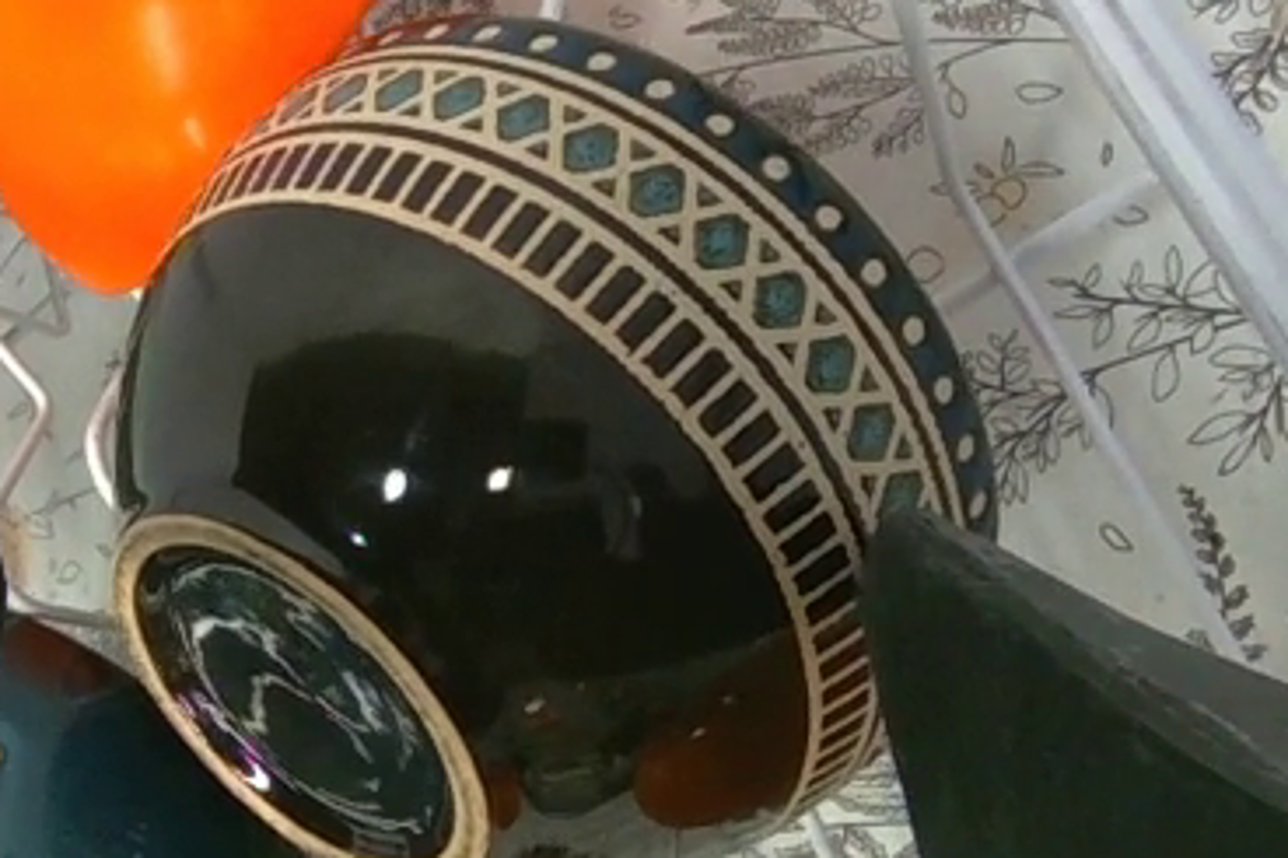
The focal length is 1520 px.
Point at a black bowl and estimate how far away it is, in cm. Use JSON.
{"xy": [540, 369], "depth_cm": 14.5}
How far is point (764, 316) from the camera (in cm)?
14.7
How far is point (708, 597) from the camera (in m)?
0.145
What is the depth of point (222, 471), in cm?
15.8
